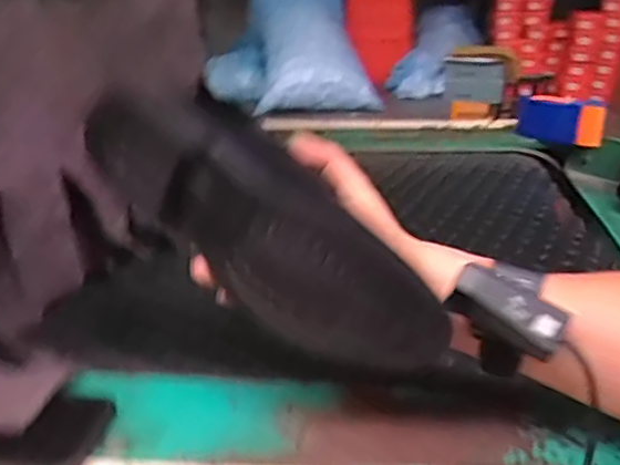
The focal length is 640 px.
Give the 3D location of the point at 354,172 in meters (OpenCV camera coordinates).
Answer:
(0.032, -0.043, 0.459)

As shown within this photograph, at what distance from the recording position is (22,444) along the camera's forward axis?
0.45 meters

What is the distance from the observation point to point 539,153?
113.4cm

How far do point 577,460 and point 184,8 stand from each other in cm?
98.5

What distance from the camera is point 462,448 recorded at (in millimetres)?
436

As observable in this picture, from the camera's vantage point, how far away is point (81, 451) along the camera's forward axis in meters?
0.45

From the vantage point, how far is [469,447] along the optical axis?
1.430ft

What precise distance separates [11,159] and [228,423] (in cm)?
34.7

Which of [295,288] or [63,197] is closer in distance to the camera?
[295,288]

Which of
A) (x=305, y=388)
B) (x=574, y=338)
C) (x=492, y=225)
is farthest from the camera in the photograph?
(x=492, y=225)

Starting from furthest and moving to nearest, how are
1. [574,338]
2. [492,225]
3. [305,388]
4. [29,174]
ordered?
[492,225] → [29,174] → [305,388] → [574,338]

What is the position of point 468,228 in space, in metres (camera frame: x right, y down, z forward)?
(0.211, -0.005, 0.849)

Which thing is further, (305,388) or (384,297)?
(305,388)

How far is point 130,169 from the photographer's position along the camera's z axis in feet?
1.46

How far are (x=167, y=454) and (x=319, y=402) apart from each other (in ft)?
0.39

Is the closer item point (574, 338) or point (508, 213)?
point (574, 338)

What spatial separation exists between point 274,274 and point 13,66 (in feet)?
1.29

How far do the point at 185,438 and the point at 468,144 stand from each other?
84.4 cm

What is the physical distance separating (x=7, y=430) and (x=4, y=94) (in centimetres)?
32.2

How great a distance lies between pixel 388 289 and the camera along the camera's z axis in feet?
1.26

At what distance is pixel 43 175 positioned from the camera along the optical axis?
652 millimetres

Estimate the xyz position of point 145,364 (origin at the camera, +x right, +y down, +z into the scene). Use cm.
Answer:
(-14.7, 11.9, 58.2)

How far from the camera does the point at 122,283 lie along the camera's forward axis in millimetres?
735
